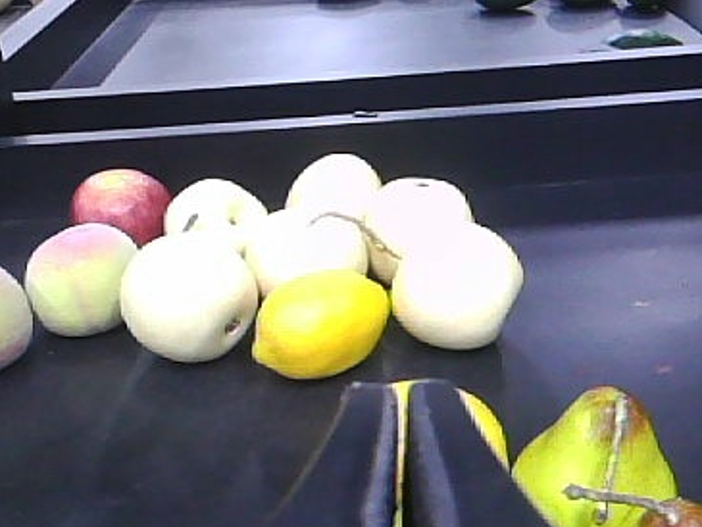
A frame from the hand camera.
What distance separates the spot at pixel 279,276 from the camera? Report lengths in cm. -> The camera is 63.4 cm from the spot at pixel 279,276.
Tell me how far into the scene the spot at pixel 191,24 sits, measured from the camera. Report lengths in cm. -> Maybe 142.1 cm.
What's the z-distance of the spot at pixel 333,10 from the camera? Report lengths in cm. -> Close to 144.3 cm.
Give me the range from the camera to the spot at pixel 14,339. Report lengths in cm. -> It's about 63.9 cm away.
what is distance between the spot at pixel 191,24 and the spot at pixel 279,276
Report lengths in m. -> The distance is about 0.889 m.
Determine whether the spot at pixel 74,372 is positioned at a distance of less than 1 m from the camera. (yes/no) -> Yes
